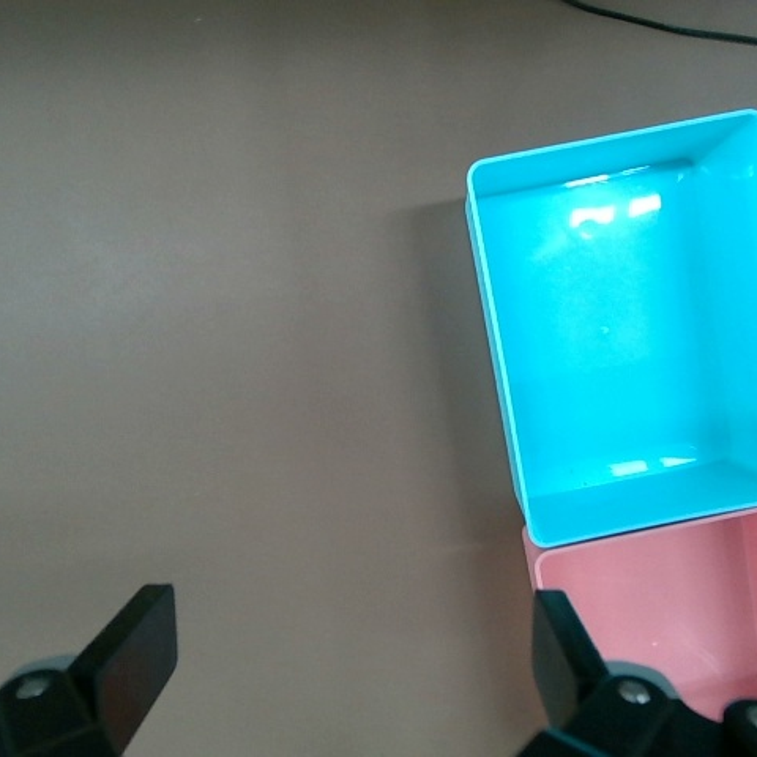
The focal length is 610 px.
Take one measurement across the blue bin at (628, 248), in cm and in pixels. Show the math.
Real span ≈ 31.9 cm
Edges: (611, 137), (678, 519)
Span in pixels = sqrt((678 - 611)^2 + (519 - 137)^2) = 388 px
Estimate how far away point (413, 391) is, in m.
0.595
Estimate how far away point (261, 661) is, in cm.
62.1
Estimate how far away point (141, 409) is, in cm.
59.3
